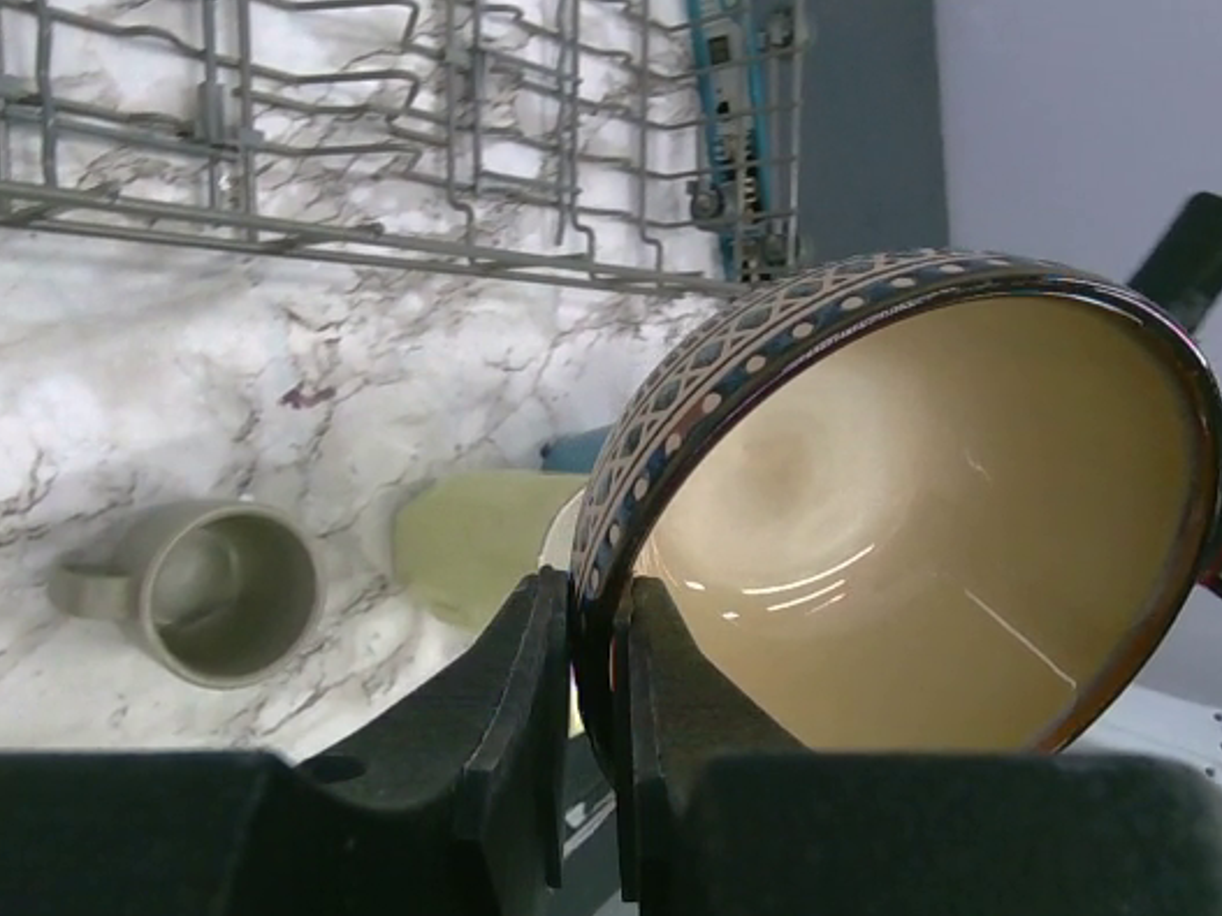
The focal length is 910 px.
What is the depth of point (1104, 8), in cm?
68.6
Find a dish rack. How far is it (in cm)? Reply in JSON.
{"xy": [411, 91], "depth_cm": 39.6}
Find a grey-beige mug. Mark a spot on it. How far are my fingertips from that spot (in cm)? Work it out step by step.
Where the fingertips would meet: at (597, 595), depth: about 14.9 cm
Grey-beige mug: at (209, 583), depth: about 35.6 cm
Ahead = object depth - fingertip depth = 35.6 - 14.9 = 20.7 cm
Right of the fingertips: about -16.2 cm
Down from the fingertips: about 2.2 cm
Straight-line distance = sqrt(ahead^2 + right^2 + down^2) = sqrt(20.7^2 + (-16.2)^2 + 2.2^2) = 26.4 cm
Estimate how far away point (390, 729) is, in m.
0.083
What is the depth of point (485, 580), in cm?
37.4
